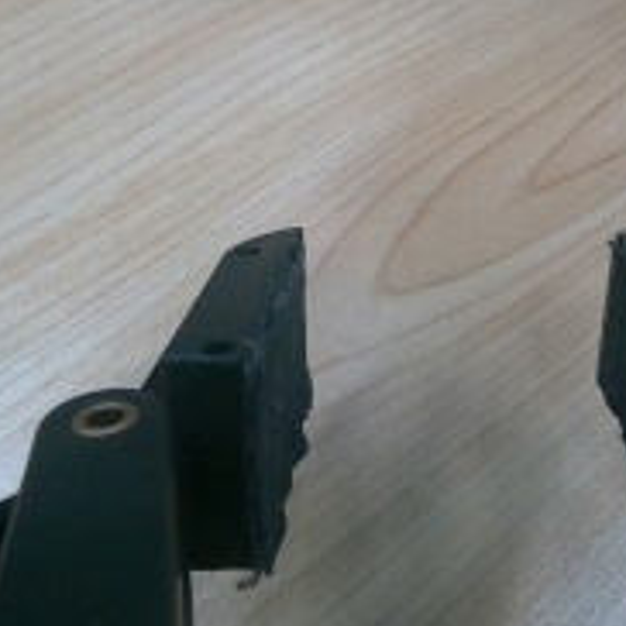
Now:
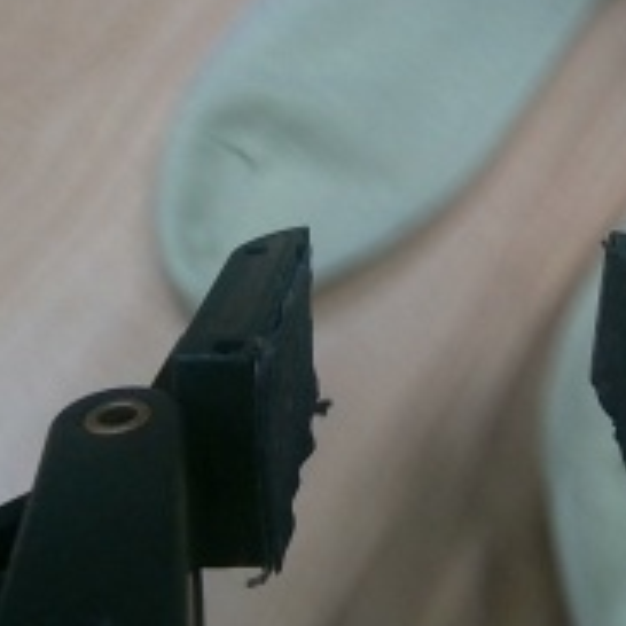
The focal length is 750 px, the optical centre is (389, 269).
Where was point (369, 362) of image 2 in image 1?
out of view
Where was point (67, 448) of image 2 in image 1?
on the gripper
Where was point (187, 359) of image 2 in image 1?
on the gripper
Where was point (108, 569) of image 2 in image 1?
on the gripper
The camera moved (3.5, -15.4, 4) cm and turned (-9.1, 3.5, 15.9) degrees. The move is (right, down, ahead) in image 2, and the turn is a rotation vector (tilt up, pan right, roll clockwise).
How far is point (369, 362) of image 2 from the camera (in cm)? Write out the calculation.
Match in image 1: out of view, so can't triangulate
Depth ≈ 15.1 cm
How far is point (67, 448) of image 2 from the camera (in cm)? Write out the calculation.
Match in image 1: it moves with the camera, so can't triangulate
Depth ≈ 6.6 cm
